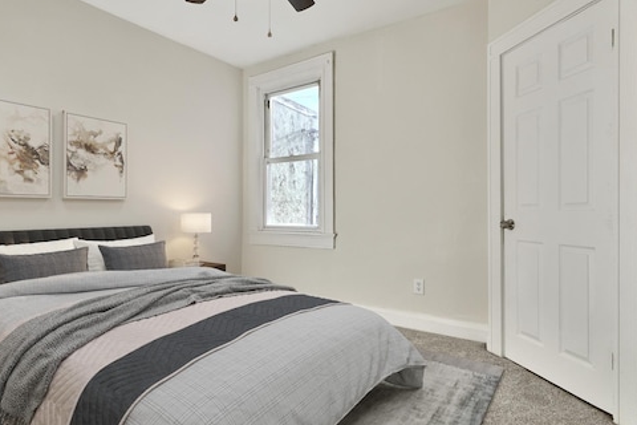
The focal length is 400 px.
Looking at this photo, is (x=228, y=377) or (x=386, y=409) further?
(x=386, y=409)

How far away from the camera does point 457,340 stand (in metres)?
3.28

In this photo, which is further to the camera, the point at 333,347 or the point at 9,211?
the point at 9,211

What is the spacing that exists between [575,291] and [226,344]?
2.04m

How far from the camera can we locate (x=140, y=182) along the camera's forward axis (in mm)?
3570

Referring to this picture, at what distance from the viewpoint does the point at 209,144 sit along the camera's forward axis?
4.26 metres

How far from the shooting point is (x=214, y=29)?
368 cm

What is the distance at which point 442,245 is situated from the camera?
3462 millimetres

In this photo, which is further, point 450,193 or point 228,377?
point 450,193

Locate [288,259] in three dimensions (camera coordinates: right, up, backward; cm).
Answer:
(-34, -52, -433)

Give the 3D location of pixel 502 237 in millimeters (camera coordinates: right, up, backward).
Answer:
(1287, -177, -2971)

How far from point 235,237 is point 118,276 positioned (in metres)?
2.32

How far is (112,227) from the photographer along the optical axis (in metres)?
3.26

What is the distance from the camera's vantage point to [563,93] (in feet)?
8.22

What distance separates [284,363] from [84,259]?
1.93 m

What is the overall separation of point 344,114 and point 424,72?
31.7 inches

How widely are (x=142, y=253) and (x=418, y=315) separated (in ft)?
7.81

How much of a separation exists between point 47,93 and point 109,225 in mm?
1143

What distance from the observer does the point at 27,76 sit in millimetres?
2761

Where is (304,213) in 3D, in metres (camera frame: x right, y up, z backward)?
(-0.17, -0.01, -4.29)

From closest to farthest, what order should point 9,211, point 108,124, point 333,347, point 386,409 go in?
1. point 333,347
2. point 386,409
3. point 9,211
4. point 108,124

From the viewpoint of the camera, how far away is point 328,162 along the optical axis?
13.2 feet

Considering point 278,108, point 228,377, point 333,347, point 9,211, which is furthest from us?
point 278,108
